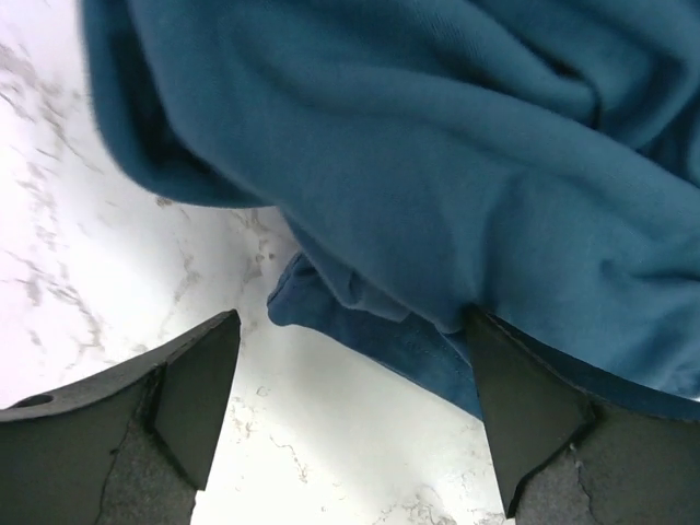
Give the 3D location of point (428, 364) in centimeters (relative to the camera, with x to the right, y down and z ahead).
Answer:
(3.1, 4.3, 18.2)

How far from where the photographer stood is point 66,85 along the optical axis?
17.2 centimetres

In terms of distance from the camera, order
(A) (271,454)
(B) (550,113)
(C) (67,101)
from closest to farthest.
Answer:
(B) (550,113) → (C) (67,101) → (A) (271,454)

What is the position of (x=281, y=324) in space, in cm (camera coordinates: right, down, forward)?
(-3.1, 2.5, 18.0)

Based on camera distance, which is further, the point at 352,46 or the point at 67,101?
the point at 67,101

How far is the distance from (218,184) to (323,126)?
1.97 inches

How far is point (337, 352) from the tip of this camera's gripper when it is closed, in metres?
0.048

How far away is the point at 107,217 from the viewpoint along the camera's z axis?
0.591 ft

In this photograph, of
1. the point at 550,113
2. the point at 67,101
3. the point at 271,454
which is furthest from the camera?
the point at 271,454

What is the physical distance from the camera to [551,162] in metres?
0.134

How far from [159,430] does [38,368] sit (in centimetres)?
14.6

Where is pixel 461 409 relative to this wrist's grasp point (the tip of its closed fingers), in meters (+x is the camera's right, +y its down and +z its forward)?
(0.050, 0.048, 0.048)

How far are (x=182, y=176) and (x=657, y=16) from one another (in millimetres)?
168

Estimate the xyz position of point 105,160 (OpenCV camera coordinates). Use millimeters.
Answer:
(-104, -43, 177)

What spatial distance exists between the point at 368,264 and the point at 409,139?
0.042 m

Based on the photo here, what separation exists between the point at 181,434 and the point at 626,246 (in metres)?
0.146

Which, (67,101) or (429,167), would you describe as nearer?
(429,167)

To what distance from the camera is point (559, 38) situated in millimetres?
142

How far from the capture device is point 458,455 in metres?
0.201

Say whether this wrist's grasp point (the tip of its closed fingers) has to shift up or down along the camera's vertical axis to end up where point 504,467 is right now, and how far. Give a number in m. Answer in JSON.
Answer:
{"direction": "down", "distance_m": 0.034}

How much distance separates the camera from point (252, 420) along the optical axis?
0.644 feet

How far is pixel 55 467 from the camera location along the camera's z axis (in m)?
0.058

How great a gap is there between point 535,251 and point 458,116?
5.0cm

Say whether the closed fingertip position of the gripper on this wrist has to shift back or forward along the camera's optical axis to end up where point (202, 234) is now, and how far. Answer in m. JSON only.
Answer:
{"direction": "forward", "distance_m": 0.033}

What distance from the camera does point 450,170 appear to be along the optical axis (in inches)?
5.38

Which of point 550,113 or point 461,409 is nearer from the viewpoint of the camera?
point 550,113

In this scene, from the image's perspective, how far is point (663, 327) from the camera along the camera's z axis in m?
0.152
